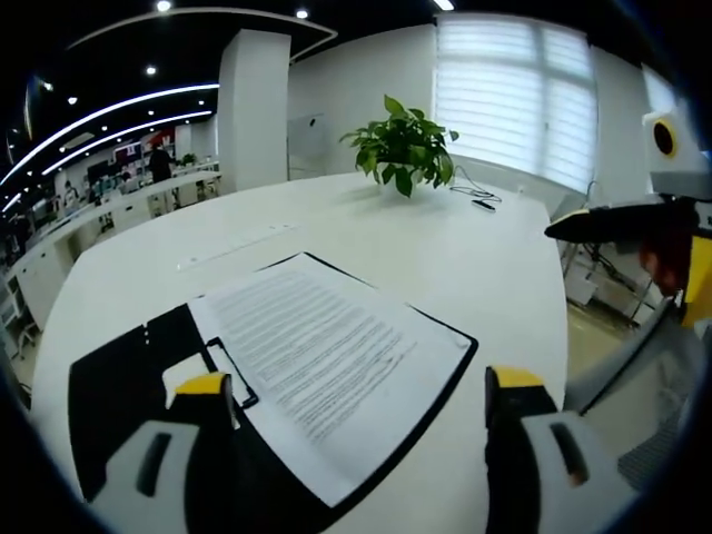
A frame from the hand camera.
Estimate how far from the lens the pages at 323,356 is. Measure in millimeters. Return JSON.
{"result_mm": 208}
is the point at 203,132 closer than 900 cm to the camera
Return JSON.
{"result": true}
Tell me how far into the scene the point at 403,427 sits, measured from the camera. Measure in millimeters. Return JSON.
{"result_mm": 146}
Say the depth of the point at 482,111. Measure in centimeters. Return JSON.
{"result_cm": 165.5}
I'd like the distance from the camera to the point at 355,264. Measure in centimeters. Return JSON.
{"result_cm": 38.4}
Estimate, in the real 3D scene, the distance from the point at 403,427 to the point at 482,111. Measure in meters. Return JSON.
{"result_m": 2.493}
